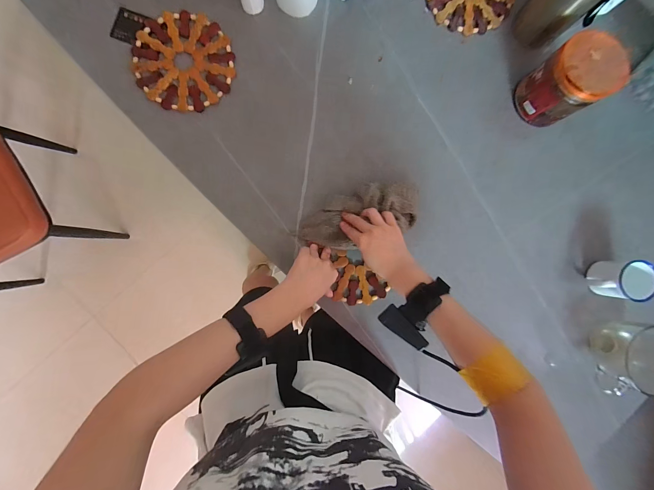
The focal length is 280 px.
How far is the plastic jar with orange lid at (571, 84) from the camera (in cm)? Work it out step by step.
Edge pixels: (514, 106), (626, 50)
Real size ≈ 19.6 cm
Size in the image = √((626 - 514)² + (106 - 50)²) = 125 px
Depth = focal length × real size / size in the image = 280 × 19.6 / 125 = 43.9 cm
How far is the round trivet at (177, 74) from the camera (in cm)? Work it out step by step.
Edge pixels: (131, 60), (235, 60)
Real size ≈ 16.7 cm
Size in the image = 235 - 131 = 104 px
Depth = focal length × real size / size in the image = 280 × 16.7 / 104 = 45.0 cm
